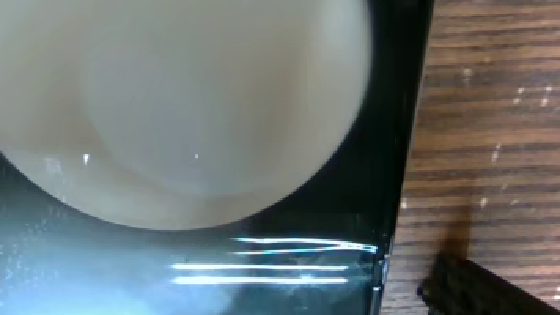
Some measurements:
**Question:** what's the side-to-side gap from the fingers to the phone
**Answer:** 0.007 m right

